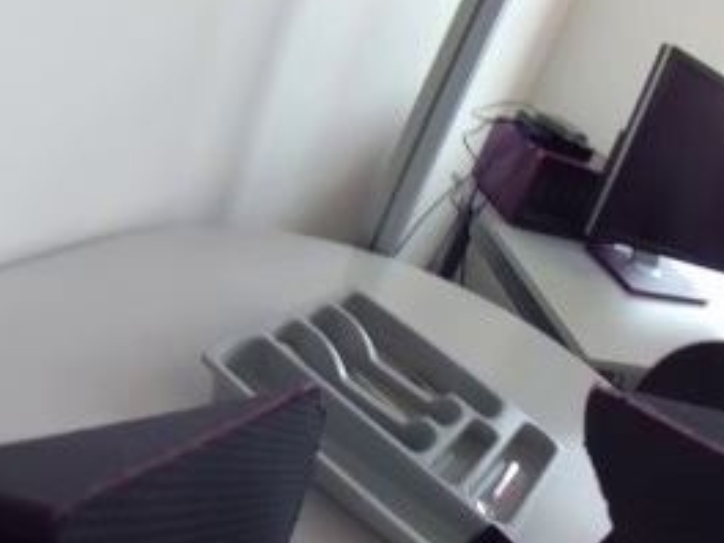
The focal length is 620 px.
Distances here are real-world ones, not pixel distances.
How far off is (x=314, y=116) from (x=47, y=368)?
2.361 feet

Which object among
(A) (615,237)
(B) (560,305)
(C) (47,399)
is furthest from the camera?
(A) (615,237)

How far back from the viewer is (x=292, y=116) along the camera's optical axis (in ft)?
3.572

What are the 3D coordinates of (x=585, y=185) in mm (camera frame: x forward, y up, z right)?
(1423, 208, 537)

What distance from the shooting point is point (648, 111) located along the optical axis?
1.136 meters

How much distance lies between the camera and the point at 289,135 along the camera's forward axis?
43.93 inches

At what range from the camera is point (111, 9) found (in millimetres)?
653

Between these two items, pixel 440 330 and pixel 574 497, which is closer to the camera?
pixel 574 497

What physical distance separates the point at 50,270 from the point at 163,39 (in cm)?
32.8

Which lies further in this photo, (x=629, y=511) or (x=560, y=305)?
(x=560, y=305)

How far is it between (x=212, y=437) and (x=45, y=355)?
0.636 metres

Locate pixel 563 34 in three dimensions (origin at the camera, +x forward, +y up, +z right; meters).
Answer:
(2.072, 0.871, 0.720)

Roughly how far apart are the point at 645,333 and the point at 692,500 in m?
1.263

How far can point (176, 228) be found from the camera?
0.929 meters

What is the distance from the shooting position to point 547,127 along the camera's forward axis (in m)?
1.415

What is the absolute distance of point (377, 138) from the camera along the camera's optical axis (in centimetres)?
140.4

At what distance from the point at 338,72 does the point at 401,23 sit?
20.0 cm

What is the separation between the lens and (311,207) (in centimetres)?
133.1

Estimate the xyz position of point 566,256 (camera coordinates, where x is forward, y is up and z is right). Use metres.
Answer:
(1.410, 0.034, 0.479)

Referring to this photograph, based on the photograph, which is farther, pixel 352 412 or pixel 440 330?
pixel 440 330

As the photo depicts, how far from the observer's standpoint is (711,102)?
1161 mm

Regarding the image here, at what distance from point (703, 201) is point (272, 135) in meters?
0.983

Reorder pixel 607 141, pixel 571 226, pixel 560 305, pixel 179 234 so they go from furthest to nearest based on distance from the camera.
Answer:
1. pixel 607 141
2. pixel 571 226
3. pixel 560 305
4. pixel 179 234
